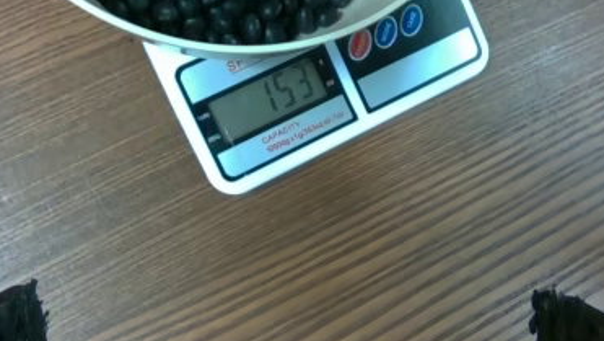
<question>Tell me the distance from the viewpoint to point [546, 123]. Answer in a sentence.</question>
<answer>Point [546, 123] sits 282 millimeters from the camera.</answer>
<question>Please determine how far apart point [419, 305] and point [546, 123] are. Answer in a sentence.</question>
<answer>Point [419, 305] and point [546, 123] are 119 millimeters apart.</answer>
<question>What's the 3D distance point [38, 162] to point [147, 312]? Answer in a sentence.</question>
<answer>A string stretched from point [38, 162] to point [147, 312] would measure 84 millimeters.</answer>
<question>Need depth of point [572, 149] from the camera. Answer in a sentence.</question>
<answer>Looking through the camera, point [572, 149] is about 285 millimeters away.</answer>
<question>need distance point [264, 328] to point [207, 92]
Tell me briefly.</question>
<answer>Straight-line distance, point [264, 328] to point [207, 92]: 113 millimeters.</answer>
